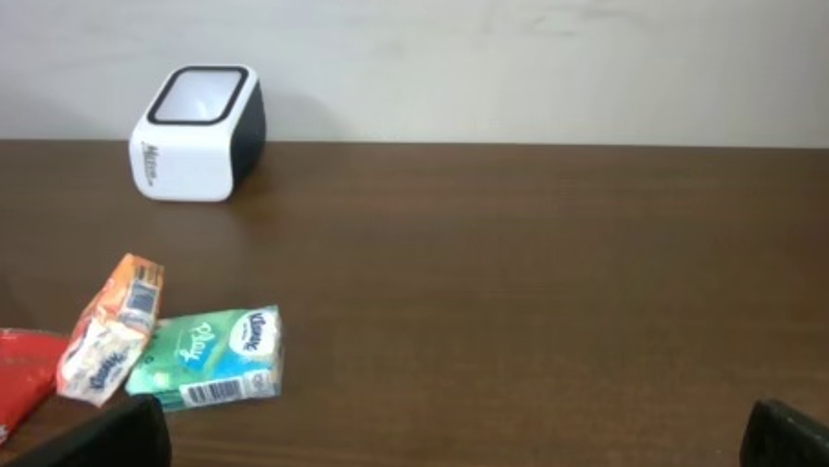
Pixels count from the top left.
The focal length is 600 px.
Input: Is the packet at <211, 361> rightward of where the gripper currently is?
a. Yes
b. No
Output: b
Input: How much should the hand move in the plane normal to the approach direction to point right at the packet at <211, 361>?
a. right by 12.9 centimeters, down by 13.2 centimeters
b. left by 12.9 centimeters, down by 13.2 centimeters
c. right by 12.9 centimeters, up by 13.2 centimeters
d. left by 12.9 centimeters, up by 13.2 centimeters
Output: b
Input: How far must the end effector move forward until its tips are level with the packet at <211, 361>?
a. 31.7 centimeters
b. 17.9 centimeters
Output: b
